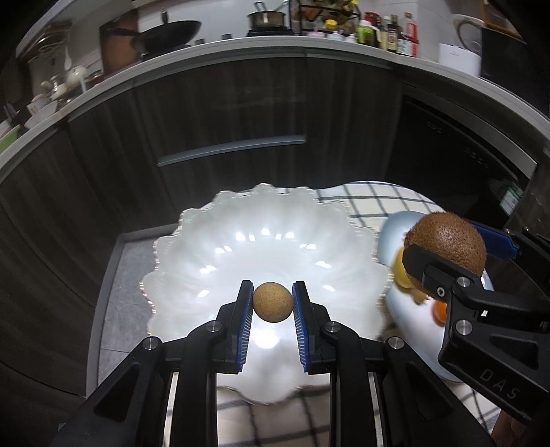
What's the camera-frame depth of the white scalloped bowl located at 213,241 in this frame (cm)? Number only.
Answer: 30.7
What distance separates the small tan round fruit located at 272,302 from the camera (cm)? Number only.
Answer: 10.9
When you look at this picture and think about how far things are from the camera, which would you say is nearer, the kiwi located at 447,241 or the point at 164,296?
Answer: kiwi located at 447,241
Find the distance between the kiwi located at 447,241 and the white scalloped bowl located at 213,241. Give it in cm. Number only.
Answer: 28.7
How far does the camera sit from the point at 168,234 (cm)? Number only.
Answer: 100.5
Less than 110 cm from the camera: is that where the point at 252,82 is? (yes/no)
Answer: Yes.
